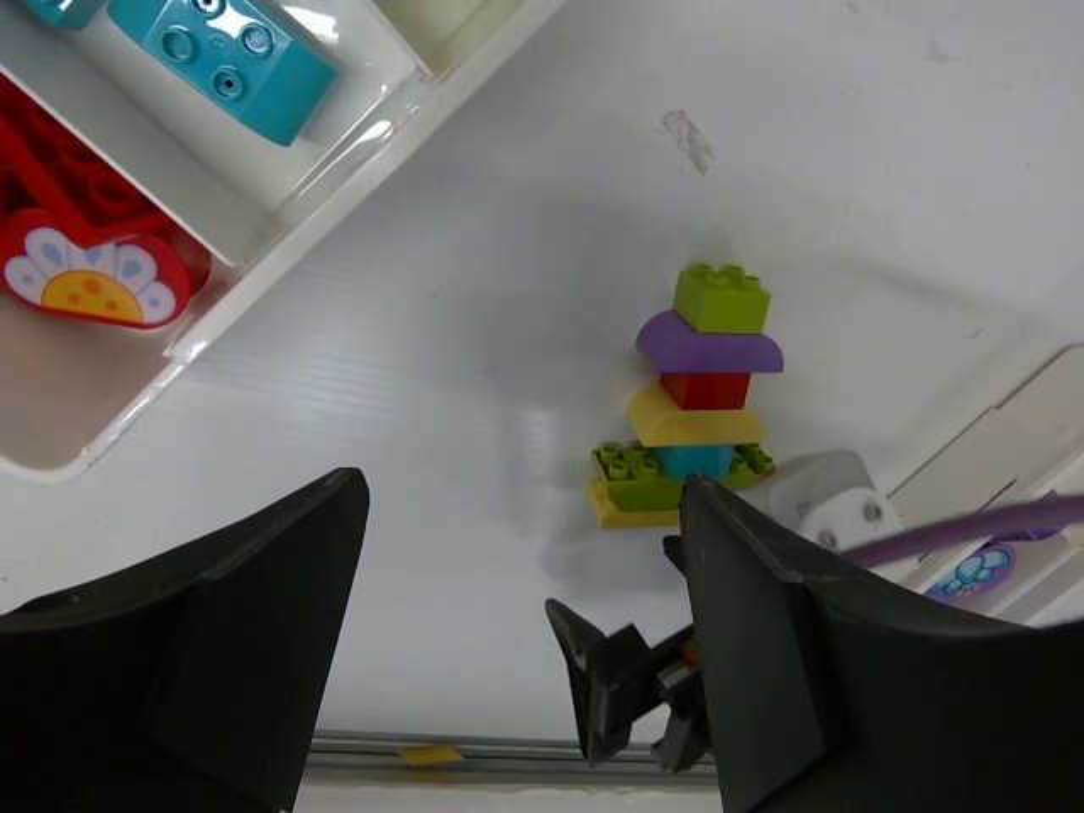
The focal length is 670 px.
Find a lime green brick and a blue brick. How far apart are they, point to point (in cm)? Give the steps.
Lime green brick: pixel (720, 300), depth ≈ 29.2 cm
Blue brick: pixel (683, 461), depth ≈ 32.6 cm
Offset in the image plane ≈ 7.4 cm
Depth offset = 32.6 - 29.2 = 3.4 cm
Total distance = sqrt(offset in the image plane^2 + depth offset^2) = sqrt(7.4^2 + 3.4^2) = 8.1 cm
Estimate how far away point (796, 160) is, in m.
0.297
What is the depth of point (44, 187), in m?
0.209
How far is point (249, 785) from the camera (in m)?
0.094
